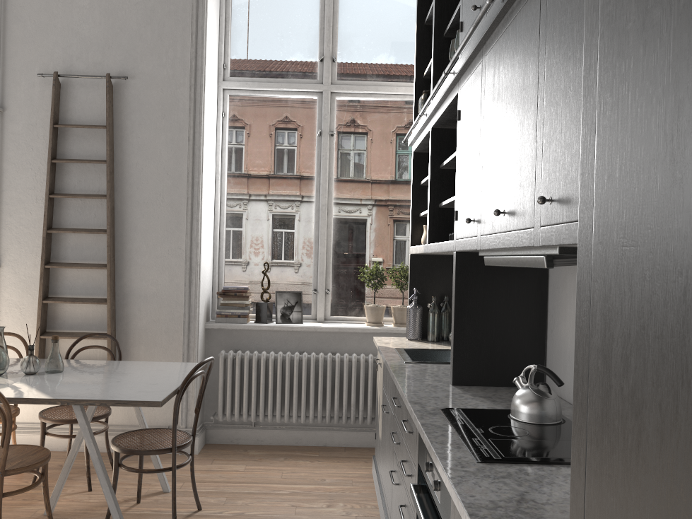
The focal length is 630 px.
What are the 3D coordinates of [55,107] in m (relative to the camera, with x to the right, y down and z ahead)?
(-2.12, -1.11, 4.57)

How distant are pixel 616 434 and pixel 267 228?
181 inches

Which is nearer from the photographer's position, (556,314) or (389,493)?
(556,314)

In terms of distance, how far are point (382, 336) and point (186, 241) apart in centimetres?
167

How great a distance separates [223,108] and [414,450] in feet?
11.9

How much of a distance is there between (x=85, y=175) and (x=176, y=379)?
198 cm

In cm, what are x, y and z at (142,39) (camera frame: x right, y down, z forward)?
(-151, -163, 465)

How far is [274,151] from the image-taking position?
518 cm

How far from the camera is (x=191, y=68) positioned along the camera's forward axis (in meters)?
4.62

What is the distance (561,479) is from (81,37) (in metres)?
4.53

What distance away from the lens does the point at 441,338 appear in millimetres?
4224

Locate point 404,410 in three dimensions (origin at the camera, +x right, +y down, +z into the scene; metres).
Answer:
(0.25, 0.66, 2.72)

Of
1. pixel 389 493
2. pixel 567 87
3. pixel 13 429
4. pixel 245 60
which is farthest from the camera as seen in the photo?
pixel 245 60

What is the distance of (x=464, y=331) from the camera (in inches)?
107

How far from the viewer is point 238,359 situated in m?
4.76

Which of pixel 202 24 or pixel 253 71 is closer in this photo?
pixel 202 24

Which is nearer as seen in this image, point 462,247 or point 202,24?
point 462,247

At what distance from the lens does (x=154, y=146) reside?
4.66 metres

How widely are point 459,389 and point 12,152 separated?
381 cm

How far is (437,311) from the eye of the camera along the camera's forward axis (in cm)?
414

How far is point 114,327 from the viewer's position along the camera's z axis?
4.62 m

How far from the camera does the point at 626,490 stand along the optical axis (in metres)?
0.69

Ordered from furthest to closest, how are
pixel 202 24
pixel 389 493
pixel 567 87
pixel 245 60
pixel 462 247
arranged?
1. pixel 245 60
2. pixel 202 24
3. pixel 389 493
4. pixel 462 247
5. pixel 567 87
